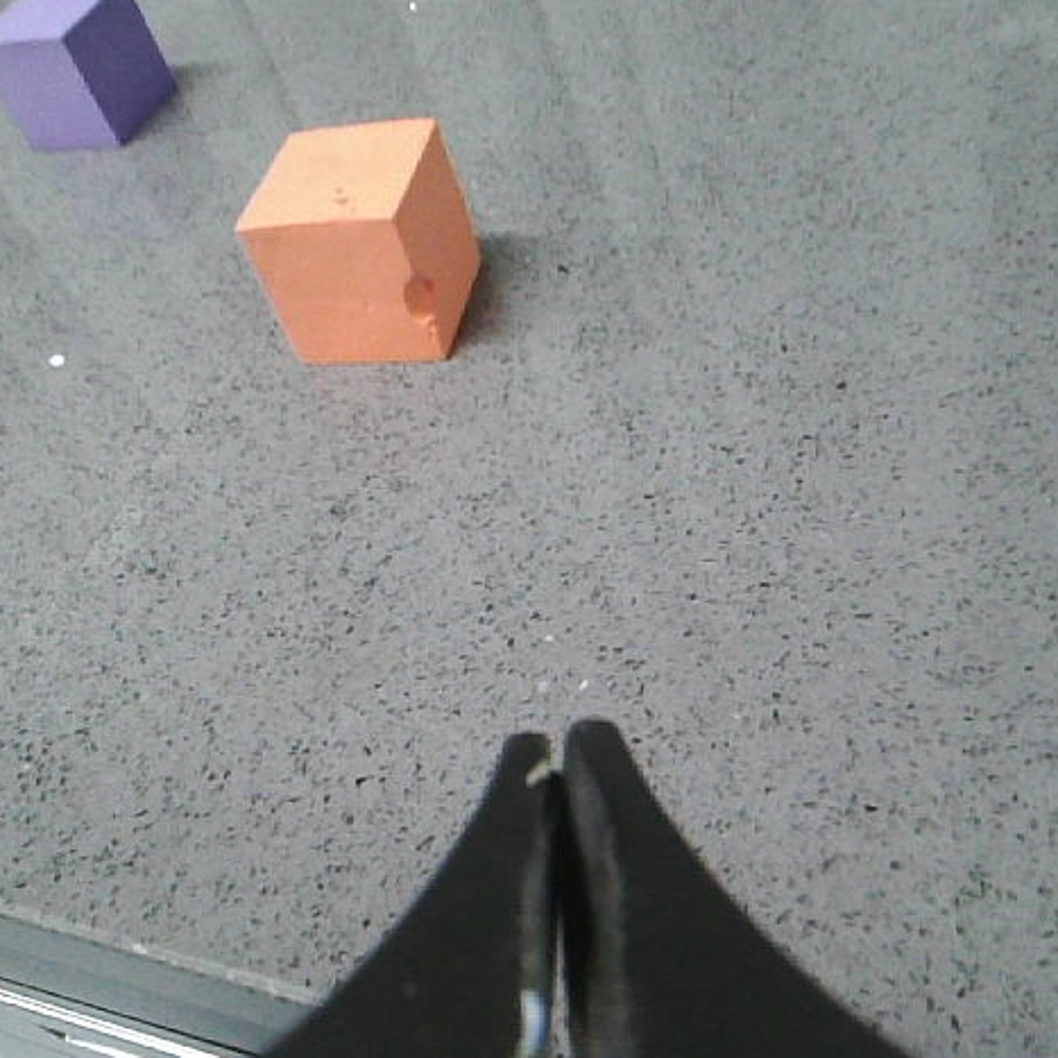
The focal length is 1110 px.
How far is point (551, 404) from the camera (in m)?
0.382
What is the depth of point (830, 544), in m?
0.317
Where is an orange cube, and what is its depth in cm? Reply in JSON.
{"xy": [354, 229], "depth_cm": 37.2}
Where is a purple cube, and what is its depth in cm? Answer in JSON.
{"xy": [73, 60], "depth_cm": 54.6}
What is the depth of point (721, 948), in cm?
7.4
